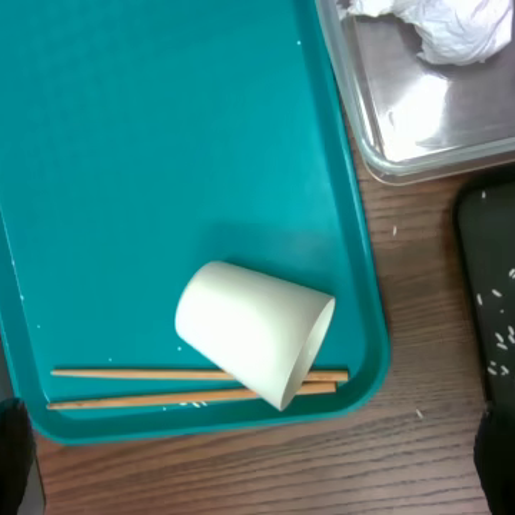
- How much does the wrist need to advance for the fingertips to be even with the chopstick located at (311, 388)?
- 18.4 cm
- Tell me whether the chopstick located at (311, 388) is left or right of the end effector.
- Right
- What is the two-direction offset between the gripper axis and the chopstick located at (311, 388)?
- Right by 3.9 cm and down by 14.7 cm
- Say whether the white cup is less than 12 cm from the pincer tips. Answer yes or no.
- No
